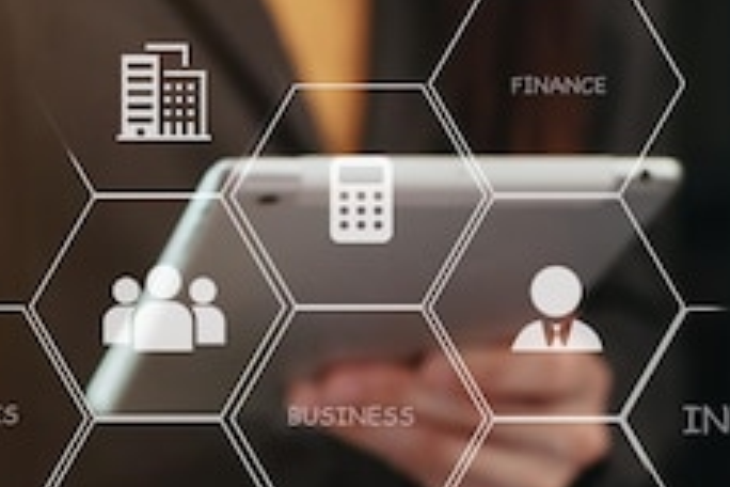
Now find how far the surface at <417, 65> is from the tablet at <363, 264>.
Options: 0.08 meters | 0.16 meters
0.08 meters
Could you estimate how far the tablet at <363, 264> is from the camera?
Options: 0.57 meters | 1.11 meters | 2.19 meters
1.11 meters
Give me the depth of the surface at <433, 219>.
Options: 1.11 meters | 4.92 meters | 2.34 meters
1.11 meters
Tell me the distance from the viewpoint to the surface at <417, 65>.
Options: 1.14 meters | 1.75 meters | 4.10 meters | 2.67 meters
1.14 meters
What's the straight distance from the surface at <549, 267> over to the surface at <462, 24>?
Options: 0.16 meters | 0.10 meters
0.10 meters
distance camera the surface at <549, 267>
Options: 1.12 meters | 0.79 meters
1.12 meters
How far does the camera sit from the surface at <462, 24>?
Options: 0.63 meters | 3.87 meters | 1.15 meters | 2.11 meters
1.15 meters
